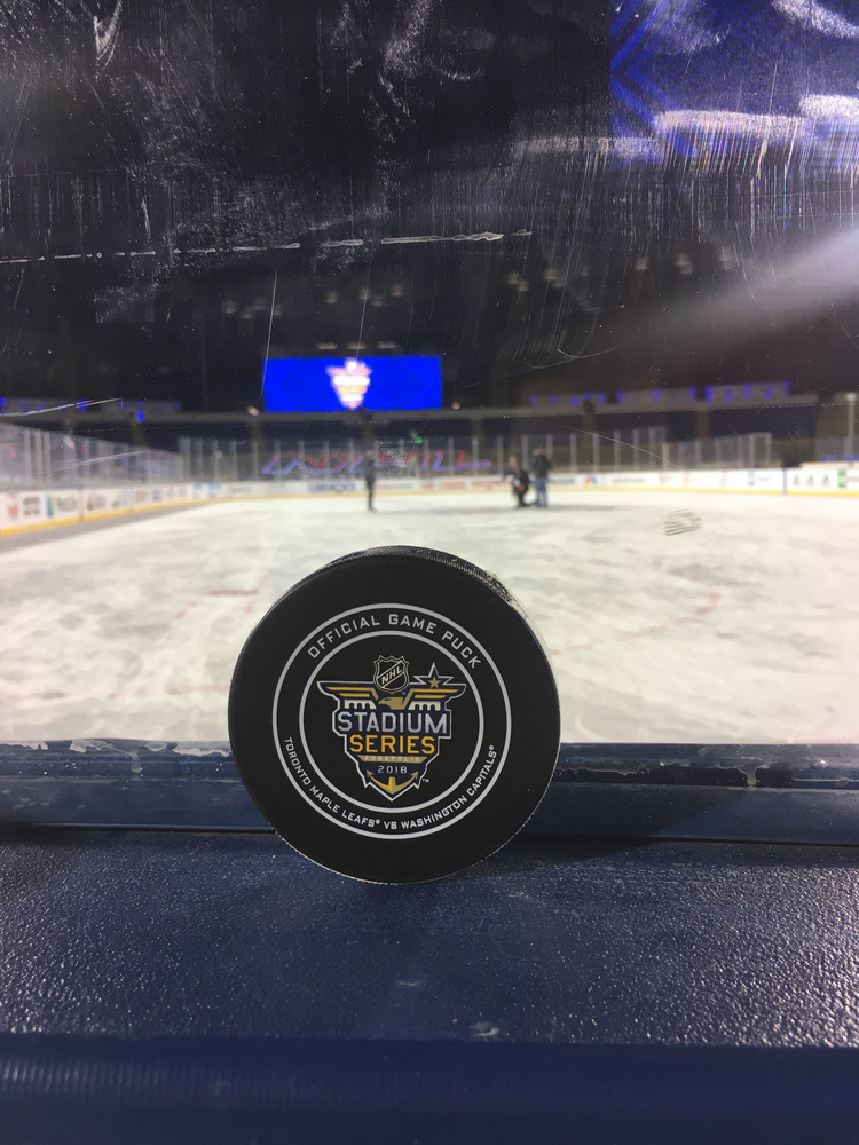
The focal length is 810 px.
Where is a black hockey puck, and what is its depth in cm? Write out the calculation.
Position in the image: (394, 715)
Edges: (369, 552), (422, 877)
Span in pixels = √((422 - 369)² + (877 - 552)²) = 329 px
Actual span ≈ 7.6 cm
Depth = focal length · actual span / span in pixels = 810 · 7.6 / 329 = 18.7 cm
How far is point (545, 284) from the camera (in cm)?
25.3
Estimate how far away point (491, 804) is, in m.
0.185
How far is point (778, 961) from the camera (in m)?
0.168
